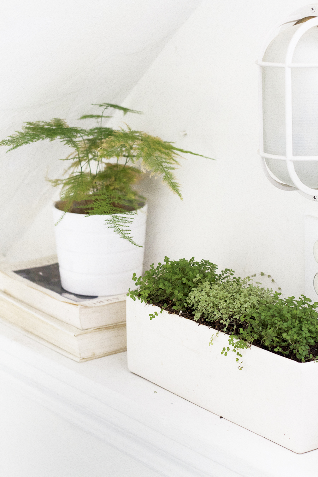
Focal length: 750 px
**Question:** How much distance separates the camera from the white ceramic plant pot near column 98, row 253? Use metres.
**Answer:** 1.06 meters

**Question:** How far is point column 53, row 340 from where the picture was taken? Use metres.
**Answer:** 1.07 meters

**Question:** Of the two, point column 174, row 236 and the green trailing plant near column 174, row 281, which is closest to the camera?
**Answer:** The green trailing plant near column 174, row 281

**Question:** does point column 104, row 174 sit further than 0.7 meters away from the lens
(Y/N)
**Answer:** Y

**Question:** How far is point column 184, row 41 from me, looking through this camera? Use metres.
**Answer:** 1.06 meters

